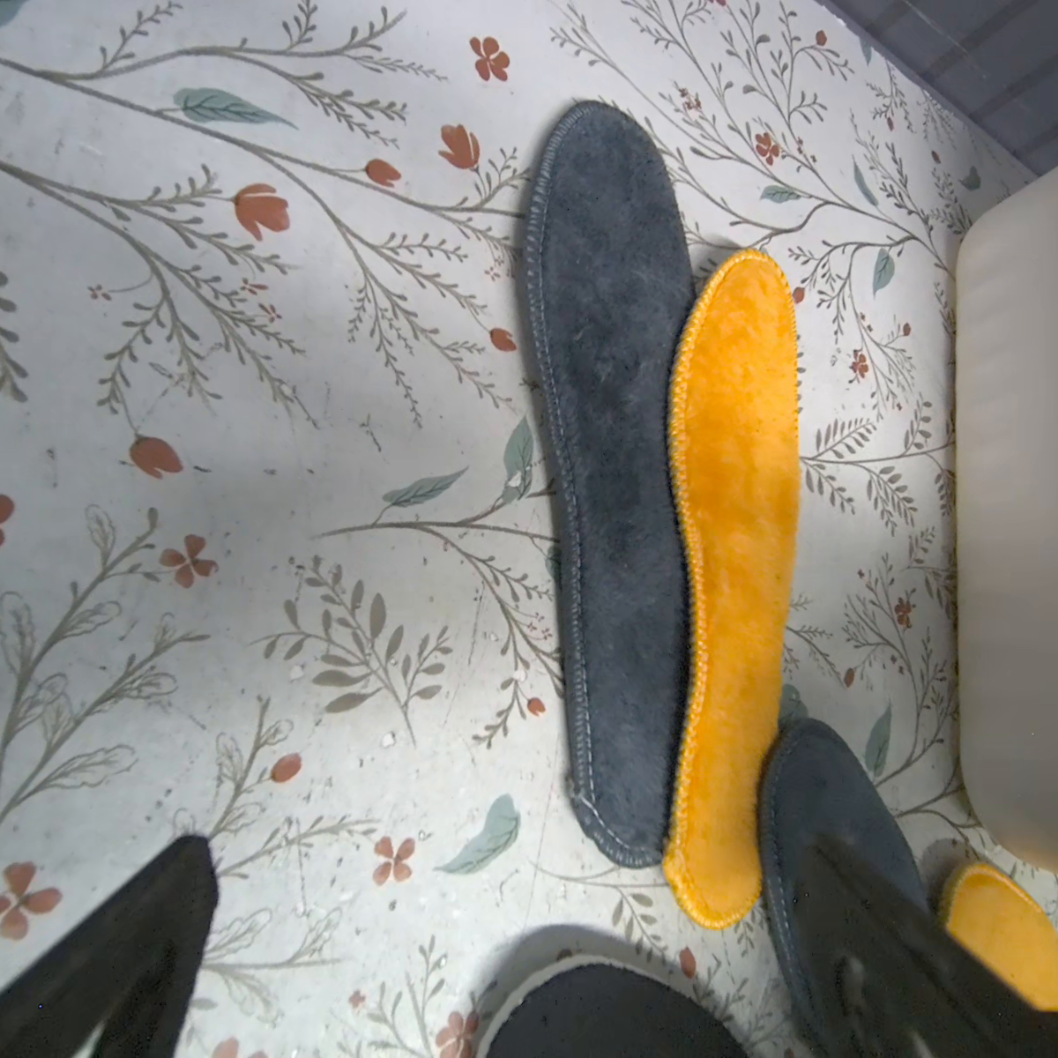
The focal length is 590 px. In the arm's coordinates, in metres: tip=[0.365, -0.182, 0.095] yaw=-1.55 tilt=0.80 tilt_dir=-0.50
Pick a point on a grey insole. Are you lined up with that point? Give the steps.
Grey insole: pixel (618, 478)
Where the gripper would land if lowered straight down: (373, 779)
Offset right in the image ≈ 0.079 m
Offset up in the image ≈ 0.087 m
Image right, in the arm's axes = (cos(yaw), sin(yaw)) = (cos(-1.55), sin(-1.55)) = (0.021, -1.000)
Image up, in the arm's axes = (-sin(yaw), cos(yaw)) = (1.000, 0.021)
Move = offset right × image right + offset up × image up = 0.079 × (0.021, -1.000) + 0.087 × (1.000, 0.021) = (0.089, -0.077) m
Target = tip + move = (0.365, -0.182) + (0.089, -0.077) = (0.454, -0.259) m
Distance to move = √(0.089² + (-0.077)²) = 0.118 m
Lined up (within 0.02 m)? 0.118 ≥ 0.02, so no
